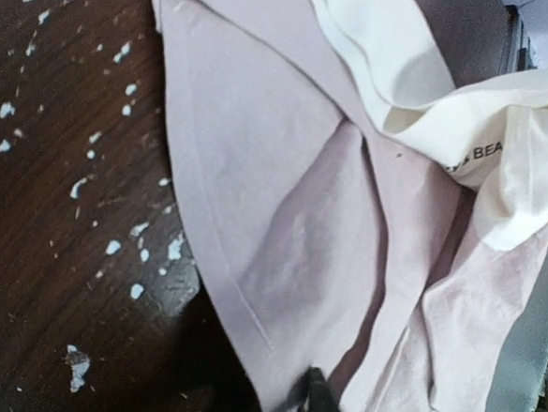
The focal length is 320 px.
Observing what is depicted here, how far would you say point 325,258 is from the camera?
0.105 metres

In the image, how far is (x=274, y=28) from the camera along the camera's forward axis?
0.328ft

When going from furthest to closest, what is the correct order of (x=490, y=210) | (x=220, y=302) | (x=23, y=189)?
(x=490, y=210) > (x=220, y=302) > (x=23, y=189)

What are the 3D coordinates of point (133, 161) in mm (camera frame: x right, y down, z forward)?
(-37, -12, 78)

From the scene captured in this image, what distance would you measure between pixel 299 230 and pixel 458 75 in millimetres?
169

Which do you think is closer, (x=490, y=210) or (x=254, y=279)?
(x=254, y=279)

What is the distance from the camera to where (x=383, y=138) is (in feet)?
0.414

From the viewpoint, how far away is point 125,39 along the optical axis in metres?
0.076

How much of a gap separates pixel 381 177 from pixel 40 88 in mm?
123

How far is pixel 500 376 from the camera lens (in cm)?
21.6

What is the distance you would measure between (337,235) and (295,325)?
34 mm

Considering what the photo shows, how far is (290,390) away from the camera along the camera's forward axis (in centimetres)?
8.4

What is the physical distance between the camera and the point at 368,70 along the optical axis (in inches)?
4.74

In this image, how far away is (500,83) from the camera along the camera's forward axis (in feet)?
0.335

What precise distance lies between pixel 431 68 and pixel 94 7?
0.155 meters

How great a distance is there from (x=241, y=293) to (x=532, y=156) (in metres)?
0.133

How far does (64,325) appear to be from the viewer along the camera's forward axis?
0.217ft

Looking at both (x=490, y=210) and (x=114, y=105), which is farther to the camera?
(x=490, y=210)

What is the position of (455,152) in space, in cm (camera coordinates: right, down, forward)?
(8.7, -2.7, 13.3)

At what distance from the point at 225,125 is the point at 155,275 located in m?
0.047

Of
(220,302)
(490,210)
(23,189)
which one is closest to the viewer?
(23,189)

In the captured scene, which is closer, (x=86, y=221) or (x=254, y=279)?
(x=86, y=221)

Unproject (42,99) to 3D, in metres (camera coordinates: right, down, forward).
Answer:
(-0.061, -0.028, 0.065)
